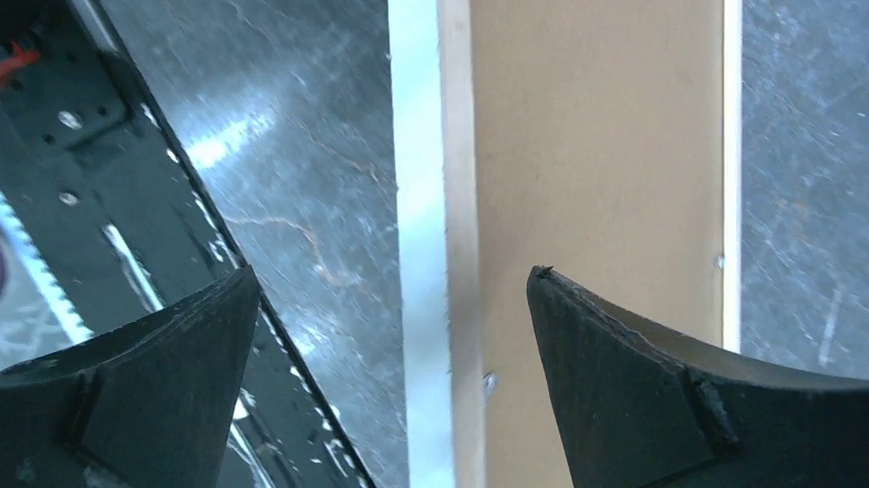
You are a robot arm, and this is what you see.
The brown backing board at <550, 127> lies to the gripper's right.
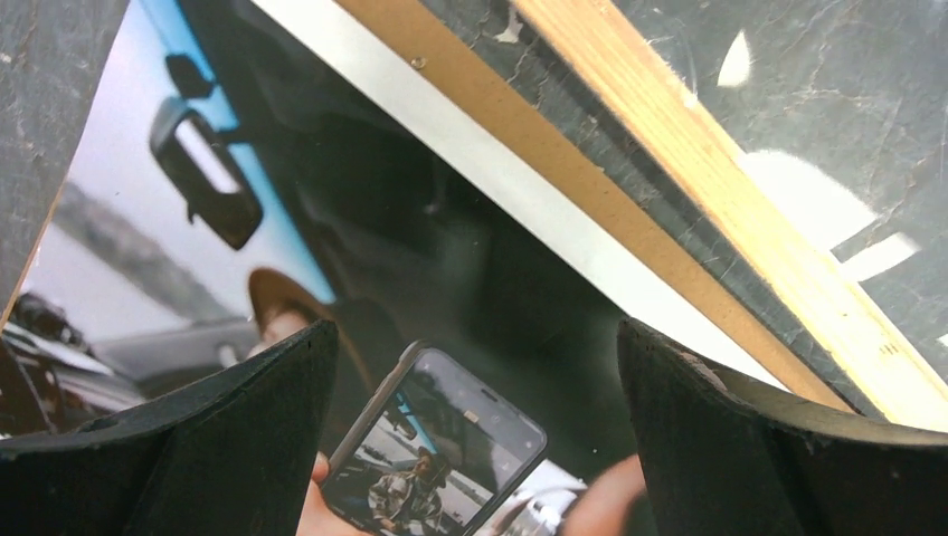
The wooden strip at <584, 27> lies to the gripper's right.
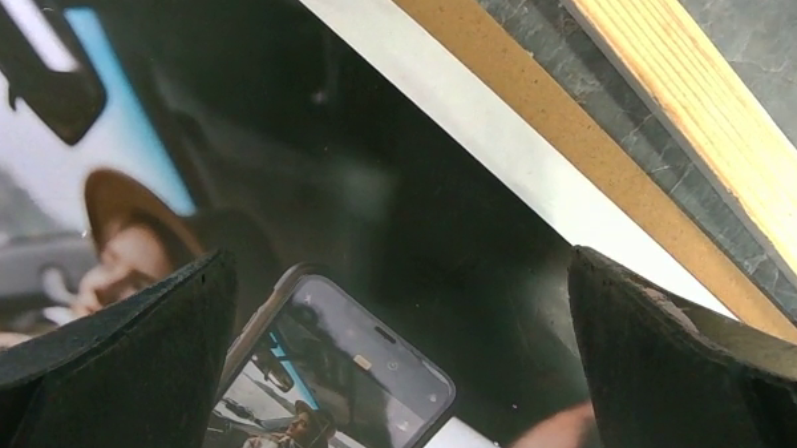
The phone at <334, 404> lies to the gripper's left.
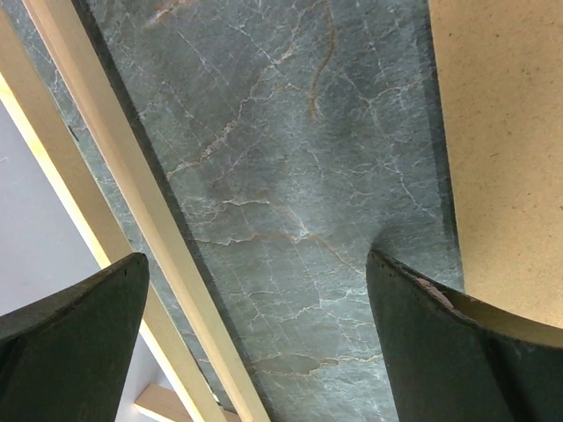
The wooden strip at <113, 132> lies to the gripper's left.
